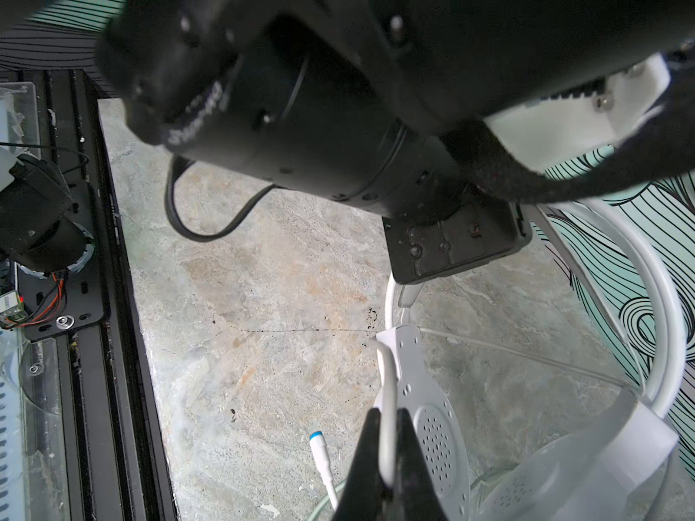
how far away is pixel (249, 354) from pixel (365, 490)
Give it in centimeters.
Between pixel (365, 490) and pixel (249, 354), the distance is 38.3 cm.
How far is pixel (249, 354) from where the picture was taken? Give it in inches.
In this image, the depth of pixel (249, 354) is roughly 16.4 in.
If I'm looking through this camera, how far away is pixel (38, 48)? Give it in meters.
The camera is separated from pixel (38, 48) by 0.509 m.
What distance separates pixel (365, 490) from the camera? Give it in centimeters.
The distance from the camera to pixel (365, 490) is 6.2 cm.
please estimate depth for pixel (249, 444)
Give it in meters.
Pixel (249, 444) has a depth from the camera of 0.377 m.
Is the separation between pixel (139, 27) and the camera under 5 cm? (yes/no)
no
